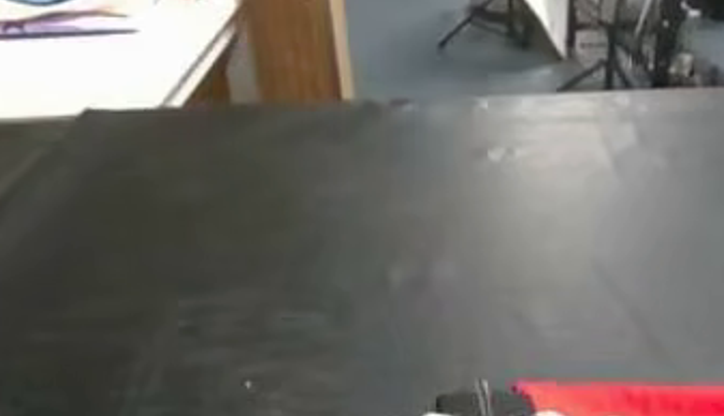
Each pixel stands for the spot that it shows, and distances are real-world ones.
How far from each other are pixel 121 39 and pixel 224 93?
0.351 m

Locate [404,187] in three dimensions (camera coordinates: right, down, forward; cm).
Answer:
(2.6, -1.2, 41.0)

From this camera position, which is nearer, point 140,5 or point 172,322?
point 172,322

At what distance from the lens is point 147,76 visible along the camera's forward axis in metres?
0.667

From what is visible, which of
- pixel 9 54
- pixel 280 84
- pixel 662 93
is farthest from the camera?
pixel 280 84

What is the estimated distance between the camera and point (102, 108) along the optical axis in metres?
0.557

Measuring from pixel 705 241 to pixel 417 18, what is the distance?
11.653 feet

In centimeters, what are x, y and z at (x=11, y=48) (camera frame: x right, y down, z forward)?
(-33.4, -15.4, 73.5)

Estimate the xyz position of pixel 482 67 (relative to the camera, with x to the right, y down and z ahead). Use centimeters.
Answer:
(51.9, -59.8, 299.6)

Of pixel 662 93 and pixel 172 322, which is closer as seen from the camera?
pixel 172 322

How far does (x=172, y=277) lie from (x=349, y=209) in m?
0.100

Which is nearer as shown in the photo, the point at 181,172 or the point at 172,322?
the point at 172,322

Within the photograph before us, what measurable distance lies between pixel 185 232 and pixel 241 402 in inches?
5.45

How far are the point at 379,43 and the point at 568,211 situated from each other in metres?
3.103

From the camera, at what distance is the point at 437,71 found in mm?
2988

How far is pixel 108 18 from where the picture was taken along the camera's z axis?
29.91 inches

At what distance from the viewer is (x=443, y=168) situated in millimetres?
428

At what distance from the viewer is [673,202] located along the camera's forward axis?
37.0 centimetres

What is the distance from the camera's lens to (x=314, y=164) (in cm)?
44.8

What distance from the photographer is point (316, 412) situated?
262 mm

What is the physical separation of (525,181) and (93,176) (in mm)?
262

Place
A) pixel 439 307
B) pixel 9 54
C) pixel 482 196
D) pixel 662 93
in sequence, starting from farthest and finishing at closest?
pixel 9 54
pixel 662 93
pixel 482 196
pixel 439 307

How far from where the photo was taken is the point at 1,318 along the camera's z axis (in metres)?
0.332
